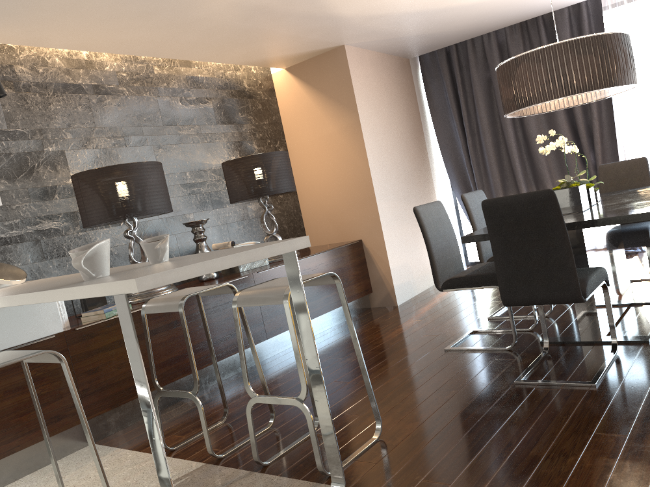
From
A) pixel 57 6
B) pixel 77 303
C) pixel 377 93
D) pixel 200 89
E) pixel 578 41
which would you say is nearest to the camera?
pixel 578 41

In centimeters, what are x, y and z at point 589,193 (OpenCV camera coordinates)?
(161, -30, 335)

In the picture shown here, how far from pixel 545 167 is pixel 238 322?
4.48m

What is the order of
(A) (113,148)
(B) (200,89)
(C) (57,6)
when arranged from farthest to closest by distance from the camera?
(B) (200,89)
(A) (113,148)
(C) (57,6)

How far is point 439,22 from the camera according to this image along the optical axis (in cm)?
509

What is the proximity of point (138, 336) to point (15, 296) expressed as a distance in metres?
1.60

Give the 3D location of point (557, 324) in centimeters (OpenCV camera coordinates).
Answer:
(155, 55, 368)

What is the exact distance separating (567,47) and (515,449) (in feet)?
7.04

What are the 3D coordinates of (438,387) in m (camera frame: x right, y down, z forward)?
(0.61, 0.79, 3.06)

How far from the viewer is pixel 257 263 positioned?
191 inches

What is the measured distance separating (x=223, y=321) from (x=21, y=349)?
1327mm

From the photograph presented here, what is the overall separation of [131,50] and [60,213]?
131 cm

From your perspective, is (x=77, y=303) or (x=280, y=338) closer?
(x=77, y=303)

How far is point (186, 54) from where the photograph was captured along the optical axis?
4742 millimetres

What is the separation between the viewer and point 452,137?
259 inches

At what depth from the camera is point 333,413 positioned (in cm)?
306

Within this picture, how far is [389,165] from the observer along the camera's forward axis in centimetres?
566

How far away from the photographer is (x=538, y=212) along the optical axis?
101 inches

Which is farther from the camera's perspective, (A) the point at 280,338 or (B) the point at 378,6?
(A) the point at 280,338

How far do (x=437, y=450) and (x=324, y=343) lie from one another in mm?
2312

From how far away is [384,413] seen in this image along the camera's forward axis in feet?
9.50

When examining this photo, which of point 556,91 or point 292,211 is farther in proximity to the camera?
point 292,211

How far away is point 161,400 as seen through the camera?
3.85 meters
